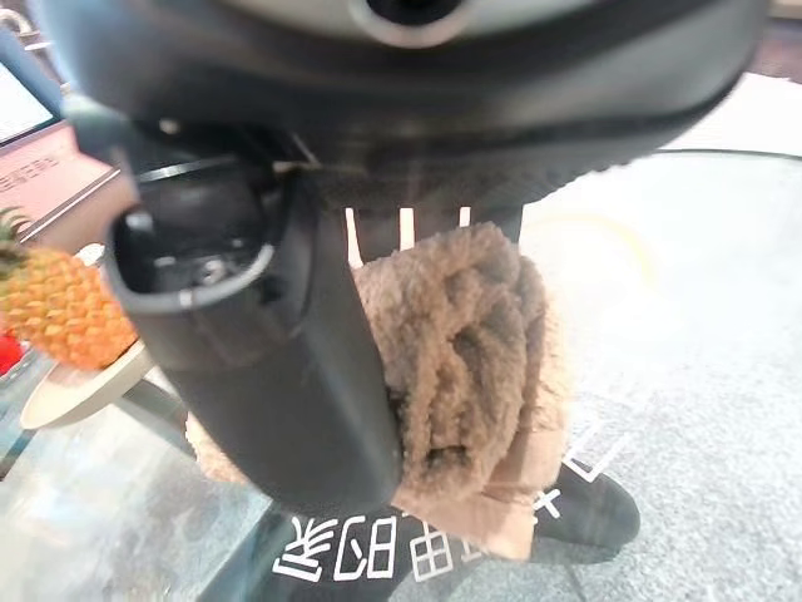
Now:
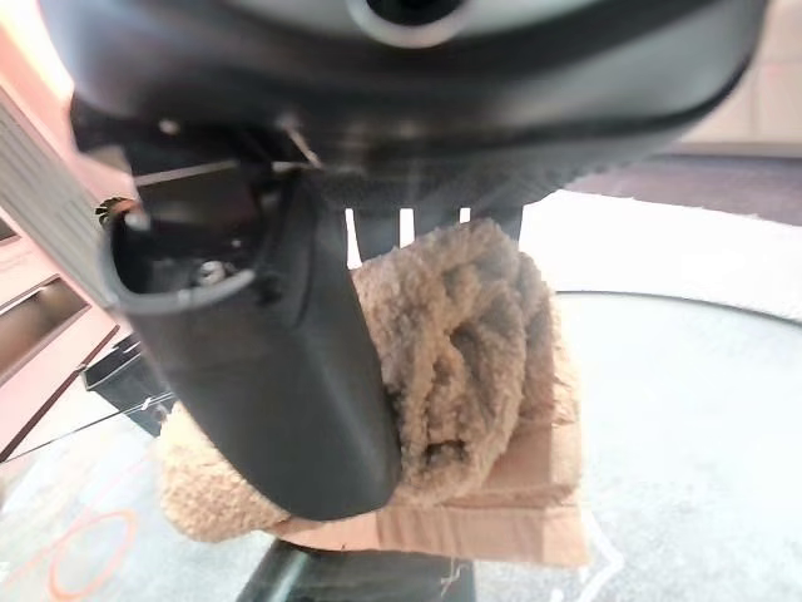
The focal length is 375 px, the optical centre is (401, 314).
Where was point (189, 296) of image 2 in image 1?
on the gripper
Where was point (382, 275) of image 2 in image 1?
moved
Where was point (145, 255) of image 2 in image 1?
on the gripper
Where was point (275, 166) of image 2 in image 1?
on the gripper
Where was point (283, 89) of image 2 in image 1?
on the gripper
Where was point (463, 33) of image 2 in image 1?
on the gripper
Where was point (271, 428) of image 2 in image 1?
on the gripper
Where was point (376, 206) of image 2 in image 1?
on the gripper
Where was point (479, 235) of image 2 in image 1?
moved
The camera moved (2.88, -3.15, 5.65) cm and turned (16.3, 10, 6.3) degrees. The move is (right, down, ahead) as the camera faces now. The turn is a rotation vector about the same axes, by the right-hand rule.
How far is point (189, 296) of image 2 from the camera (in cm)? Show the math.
Match in image 1: it moves with the camera, so can't triangulate
Estimated depth ≈ 5.0 cm
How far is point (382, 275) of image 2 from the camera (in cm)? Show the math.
Match in image 1: it moved, so can't triangulate
Estimated depth ≈ 8.0 cm
